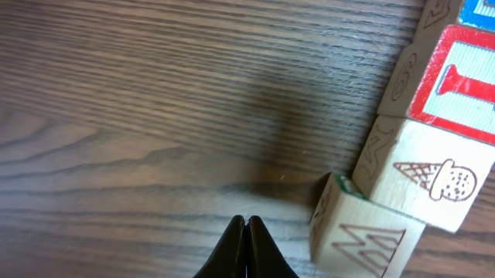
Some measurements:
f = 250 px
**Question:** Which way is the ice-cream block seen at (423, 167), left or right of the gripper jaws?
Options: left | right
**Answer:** right

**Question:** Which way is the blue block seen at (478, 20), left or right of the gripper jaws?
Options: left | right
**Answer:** right

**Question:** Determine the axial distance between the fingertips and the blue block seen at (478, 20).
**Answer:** 0.4 inches

